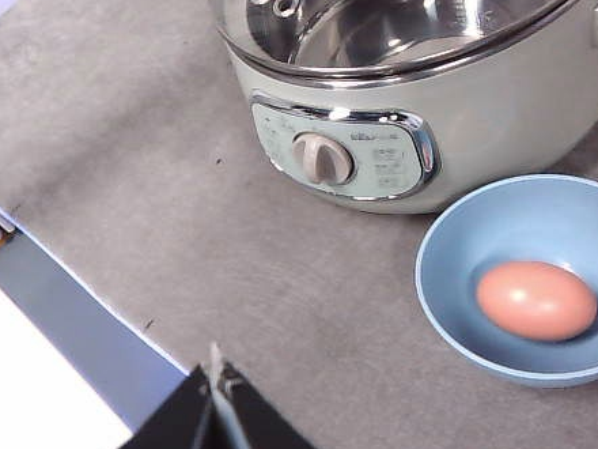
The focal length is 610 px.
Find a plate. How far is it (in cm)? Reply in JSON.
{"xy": [449, 275], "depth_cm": 35.7}
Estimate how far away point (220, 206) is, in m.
0.490
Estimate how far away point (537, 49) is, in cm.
30.2
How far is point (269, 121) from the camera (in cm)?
37.8
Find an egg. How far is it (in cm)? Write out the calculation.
Pixel: (537, 301)
Endpoints: (527, 338), (546, 263)
Size in pixels = sqrt((546 - 527)^2 + (338 - 263)^2) = 77 px
Actual size ≈ 4.2 cm
Depth = focal length * actual size / size in pixels = 610 * 4.2 / 77 = 33.3 cm
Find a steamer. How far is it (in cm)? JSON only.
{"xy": [409, 139], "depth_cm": 32.9}
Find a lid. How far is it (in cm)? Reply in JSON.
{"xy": [409, 3], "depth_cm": 45.8}
